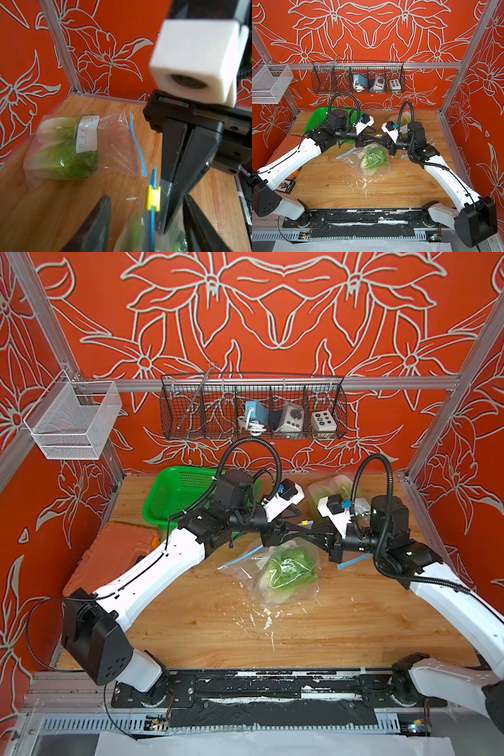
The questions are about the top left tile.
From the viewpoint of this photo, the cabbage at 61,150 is 405 millimetres away.
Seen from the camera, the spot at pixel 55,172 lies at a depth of 401 millimetres.
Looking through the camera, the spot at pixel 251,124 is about 104 millimetres away.
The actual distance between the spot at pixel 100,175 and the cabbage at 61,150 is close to 128 millimetres.
